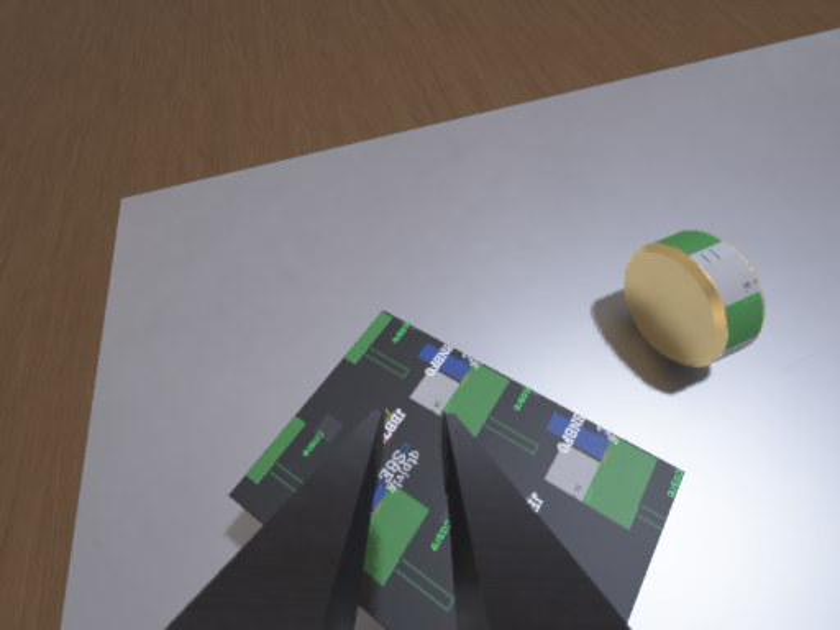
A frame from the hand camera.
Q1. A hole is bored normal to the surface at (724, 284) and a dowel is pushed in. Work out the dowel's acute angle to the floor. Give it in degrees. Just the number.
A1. 67

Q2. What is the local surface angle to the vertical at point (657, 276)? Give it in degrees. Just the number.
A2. 0

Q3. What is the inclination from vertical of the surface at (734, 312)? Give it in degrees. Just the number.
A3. 44

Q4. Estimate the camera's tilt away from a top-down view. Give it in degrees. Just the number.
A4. 34

